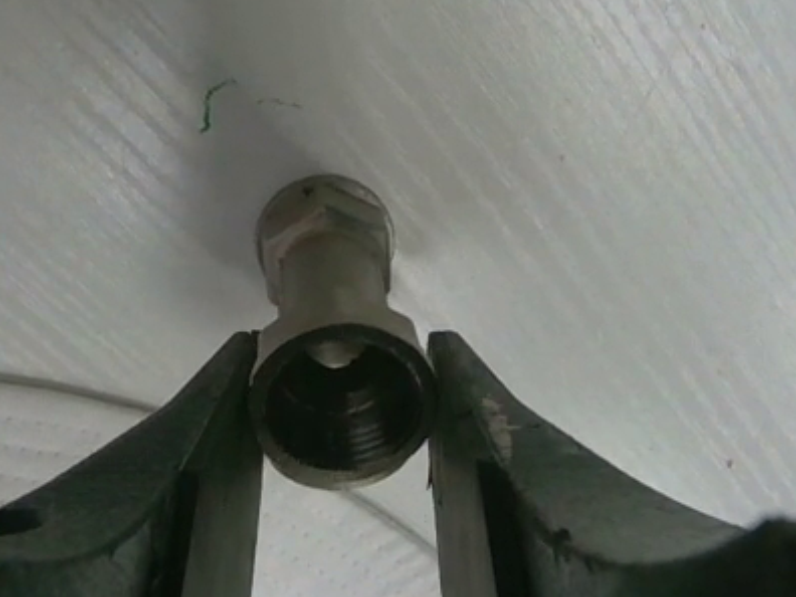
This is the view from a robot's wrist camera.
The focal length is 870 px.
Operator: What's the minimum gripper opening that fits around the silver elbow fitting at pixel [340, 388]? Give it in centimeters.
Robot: 2.1 cm
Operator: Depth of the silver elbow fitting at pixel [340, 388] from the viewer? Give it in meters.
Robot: 0.127 m
